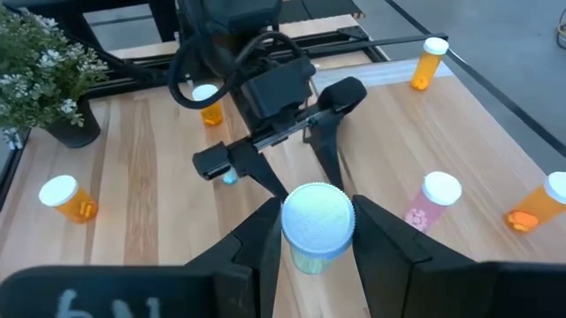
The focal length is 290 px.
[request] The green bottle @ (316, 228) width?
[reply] ~0.024 m
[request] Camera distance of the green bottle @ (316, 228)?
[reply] ~0.093 m
